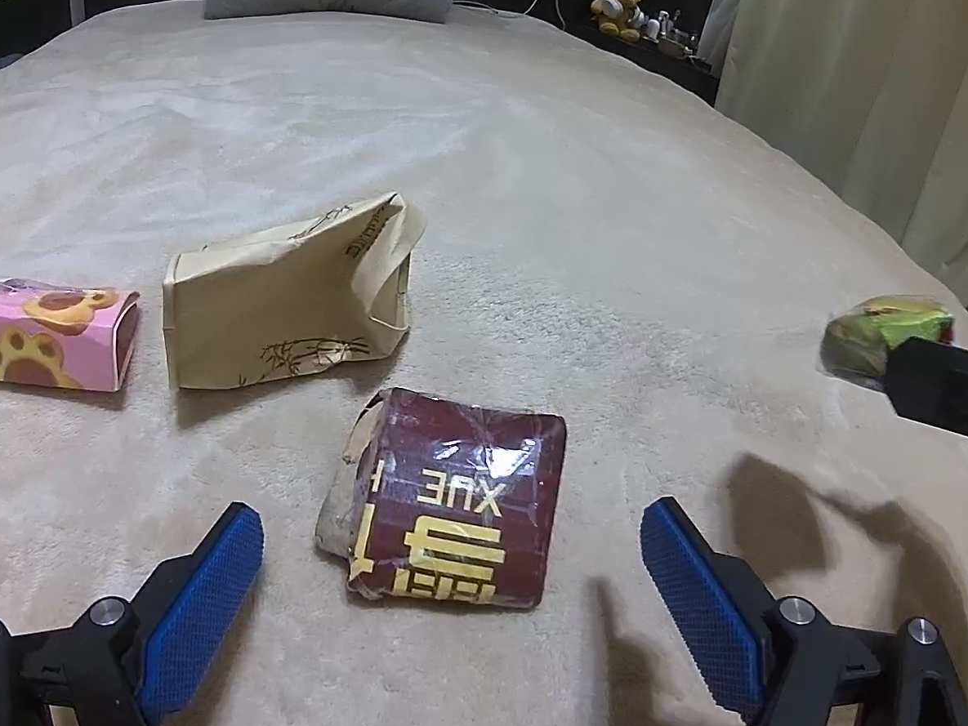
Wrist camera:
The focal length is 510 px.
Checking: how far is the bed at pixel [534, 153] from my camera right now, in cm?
33.3 centimeters
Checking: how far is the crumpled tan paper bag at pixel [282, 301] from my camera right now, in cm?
13.8 centimeters
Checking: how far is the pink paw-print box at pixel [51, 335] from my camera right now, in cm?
12.1 centimeters
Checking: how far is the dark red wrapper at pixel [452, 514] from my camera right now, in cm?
12.2 centimeters
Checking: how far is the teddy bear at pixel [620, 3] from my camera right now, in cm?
142.9 centimeters
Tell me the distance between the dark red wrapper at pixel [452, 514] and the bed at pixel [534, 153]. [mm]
290 millimeters
